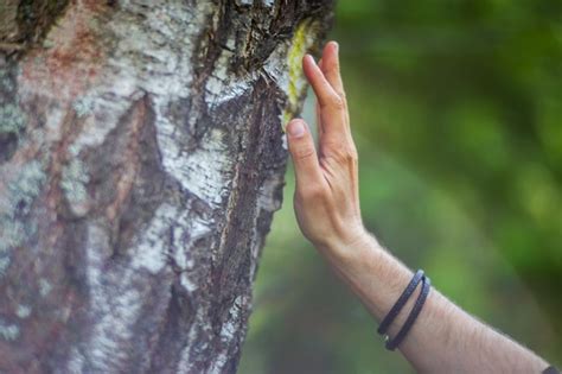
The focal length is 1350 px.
Which object lies further away from the lens, the spot at pixel <158, 160> or the black bracelet near <412, 315>? The black bracelet near <412, 315> is more distant.
The spot at pixel <46, 63> is how far from the camera? Depth: 86.8 centimeters.
How much distance separates the camera from the spot at pixel <310, 17>? Somewhere near 102.0 centimeters.
From the camera, how far is the spot at pixel <333, 113>? The spot at pixel <333, 113> sits about 105.1 centimeters away.
The black bracelet near <412, 315> to the spot at pixel <46, 63>, how far? Best guess: 40.5 centimeters.
